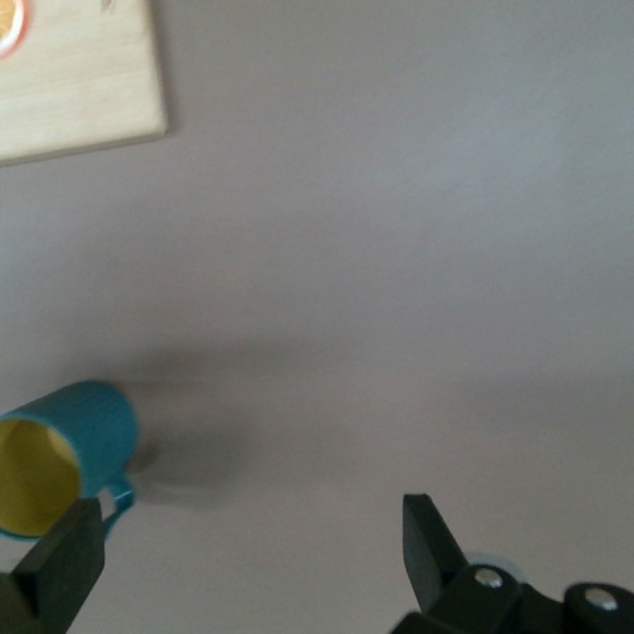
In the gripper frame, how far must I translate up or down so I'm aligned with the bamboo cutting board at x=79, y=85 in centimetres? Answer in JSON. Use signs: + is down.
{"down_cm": -20.1}
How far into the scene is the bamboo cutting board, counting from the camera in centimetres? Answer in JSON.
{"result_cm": 35.8}
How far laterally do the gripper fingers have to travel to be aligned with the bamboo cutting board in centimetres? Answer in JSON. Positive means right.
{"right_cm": -13.3}
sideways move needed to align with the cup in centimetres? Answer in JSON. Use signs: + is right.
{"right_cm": -16.6}
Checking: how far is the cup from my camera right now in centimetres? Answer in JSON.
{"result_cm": 38.0}
